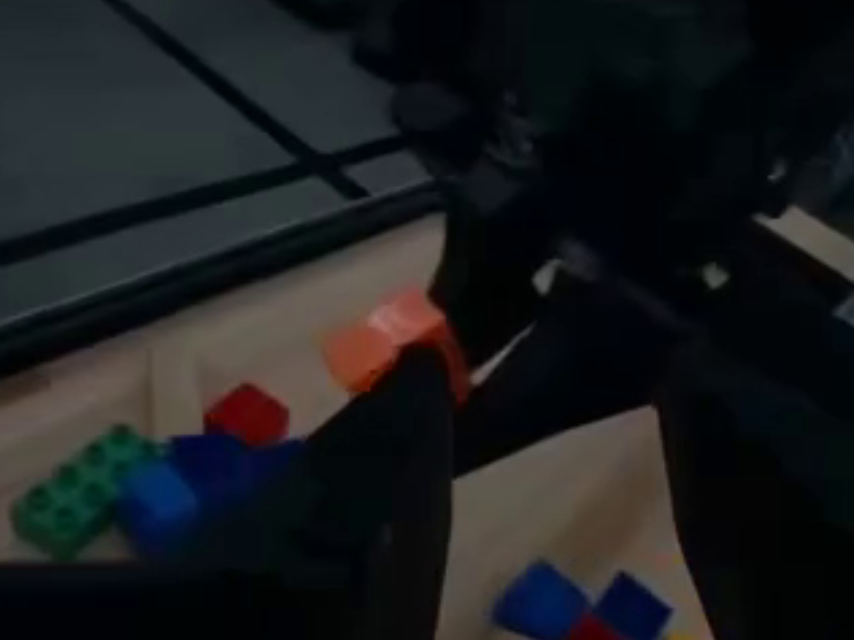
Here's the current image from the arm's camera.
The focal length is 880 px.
**Question:** Quick check: width of the square blue brick at (x=541, y=606)?
**Answer:** 1.4 inches.

